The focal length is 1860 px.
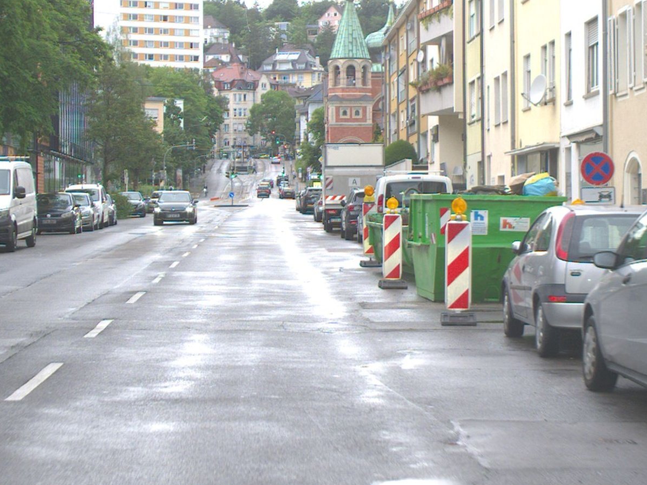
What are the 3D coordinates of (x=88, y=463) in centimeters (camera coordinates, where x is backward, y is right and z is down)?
(-1050, -133, 124)

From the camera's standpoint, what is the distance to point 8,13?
64311 mm

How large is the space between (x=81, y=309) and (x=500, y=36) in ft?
131

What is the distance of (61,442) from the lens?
1126cm

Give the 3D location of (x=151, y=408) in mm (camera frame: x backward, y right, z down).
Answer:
(-13129, -1216, 1165)

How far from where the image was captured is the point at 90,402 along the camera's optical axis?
1331 centimetres

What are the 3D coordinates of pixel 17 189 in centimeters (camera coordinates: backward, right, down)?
(-4612, -762, -131)

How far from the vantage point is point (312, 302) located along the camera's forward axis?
24085mm

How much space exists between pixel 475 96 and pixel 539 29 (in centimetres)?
1776

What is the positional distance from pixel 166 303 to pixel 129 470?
13268mm

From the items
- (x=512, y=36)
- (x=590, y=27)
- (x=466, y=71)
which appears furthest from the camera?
(x=466, y=71)

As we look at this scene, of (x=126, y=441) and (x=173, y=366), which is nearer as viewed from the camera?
(x=126, y=441)

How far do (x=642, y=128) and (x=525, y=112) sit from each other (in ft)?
52.1

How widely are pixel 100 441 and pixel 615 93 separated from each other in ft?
106

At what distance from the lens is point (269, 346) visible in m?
18.0

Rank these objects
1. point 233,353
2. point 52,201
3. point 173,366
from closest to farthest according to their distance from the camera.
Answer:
point 173,366
point 233,353
point 52,201

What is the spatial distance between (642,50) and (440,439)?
29263mm

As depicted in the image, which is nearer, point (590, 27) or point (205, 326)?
point (205, 326)

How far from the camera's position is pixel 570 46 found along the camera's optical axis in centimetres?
4886

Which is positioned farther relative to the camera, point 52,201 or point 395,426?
point 52,201

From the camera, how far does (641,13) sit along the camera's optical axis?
39.8m

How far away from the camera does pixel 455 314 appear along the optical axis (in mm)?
21515

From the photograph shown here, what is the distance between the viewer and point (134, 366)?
51.6 ft
